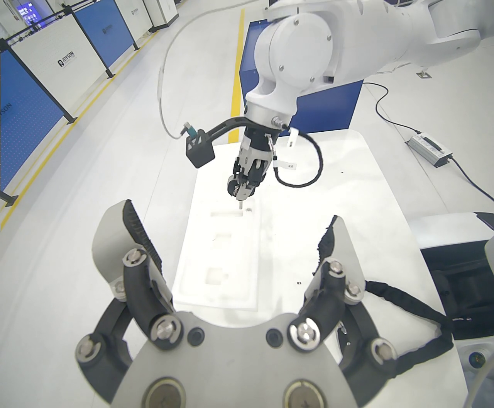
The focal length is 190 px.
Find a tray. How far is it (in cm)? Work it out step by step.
Location: (201, 247)
Edges: (186, 230), (259, 238)
Span in pixels = sqrt((259 - 186)^2 + (238 - 230)^2) = 73 px
True span: about 20.1 cm
Depth = focal length * true span / span in pixels = 190 * 20.1 / 73 = 52.3 cm
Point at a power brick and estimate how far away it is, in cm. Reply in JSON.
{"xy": [430, 149], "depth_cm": 114.6}
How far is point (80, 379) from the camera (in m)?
0.89
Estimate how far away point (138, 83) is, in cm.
285.9
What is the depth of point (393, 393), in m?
0.29
